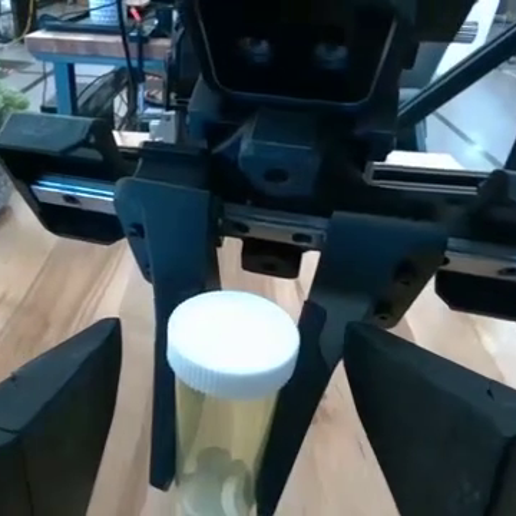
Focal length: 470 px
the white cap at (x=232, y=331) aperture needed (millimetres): 27
